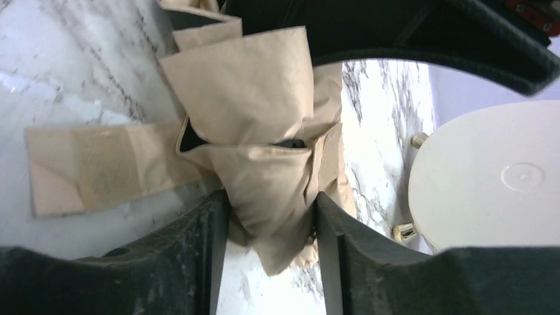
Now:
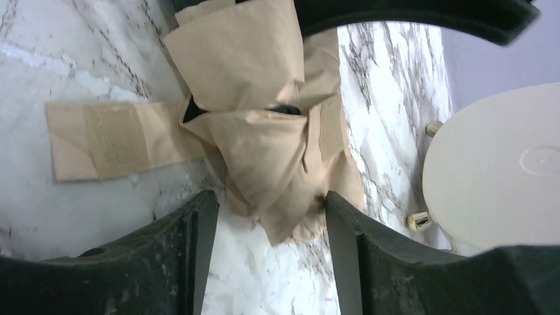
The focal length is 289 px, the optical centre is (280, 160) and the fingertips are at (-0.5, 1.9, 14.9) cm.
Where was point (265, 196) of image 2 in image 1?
[265, 227]
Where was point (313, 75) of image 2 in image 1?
[318, 103]
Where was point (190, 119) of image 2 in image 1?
[189, 149]
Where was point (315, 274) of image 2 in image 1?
[307, 292]
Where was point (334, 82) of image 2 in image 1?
[336, 109]
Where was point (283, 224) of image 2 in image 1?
[282, 257]
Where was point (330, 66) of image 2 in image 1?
[333, 92]
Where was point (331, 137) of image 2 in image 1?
[330, 165]
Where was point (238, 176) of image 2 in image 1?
[238, 207]
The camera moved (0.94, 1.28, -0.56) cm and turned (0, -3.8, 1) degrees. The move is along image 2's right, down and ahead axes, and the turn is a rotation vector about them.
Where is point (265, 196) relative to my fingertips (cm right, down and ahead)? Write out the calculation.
Match in image 1: (265, 227)
Lens distortion: small
Without the rotation = (265, 227) rotated by (0, 3.8, -1) degrees = (285, 227)
Disparity in y = 227 - 196 = 31 px
Pixels from centre = 227 - 160 = 67 px
Depth = (focal length × move down - pixels from centre × move ahead) / disparity = (289 × 1.28 - 67 × (-0.56)) / 31 = (369.92 - (-37.52)) / 31 = 407.44 / 31 = 13.1 cm
Right of the camera = (x - centre x) × depth / focal length = (265 - 280) × 13.1 / 289 = -0.7 cm
Down from the camera = (y - centre y) × depth / focal length = (196 - 160) × 13.1 / 289 = 1.6 cm
Offset = (right, down, depth) - fingertips = (-0.7, 1.6, 13.1) - (-0.5, 1.9, 14.9) = (-0.2, -0.3, -1.8) cm
Between the fingers? maybe
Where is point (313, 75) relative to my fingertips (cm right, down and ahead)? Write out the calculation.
Match in image 1: (318, 103)
Lens distortion: small
Without the rotation = (318, 103) rotated by (0, 3.8, -1) degrees = (337, 102)
Disparity in y = 102 - 75 = 27 px
Pixels from centre = 102 - 160 = -58 px
Depth = (focal length × move down - pixels from centre × move ahead) / disparity = (289 × 1.28 - (-58) × (-0.56)) / 27 = (369.92 - 32.48) / 27 = 337.44 / 27 = 12.5 cm
Right of the camera = (x - centre x) × depth / focal length = (313 - 280) × 12.5 / 289 = 1.4 cm
Down from the camera = (y - centre y) × depth / focal length = (75 - 160) × 12.5 / 289 = -3.7 cm
Offset = (right, down, depth) - fingertips = (1.4, -3.7, 12.5) - (-0.5, 1.9, 14.9) = (1.9, -5.6, -2.4) cm
Between the fingers? no
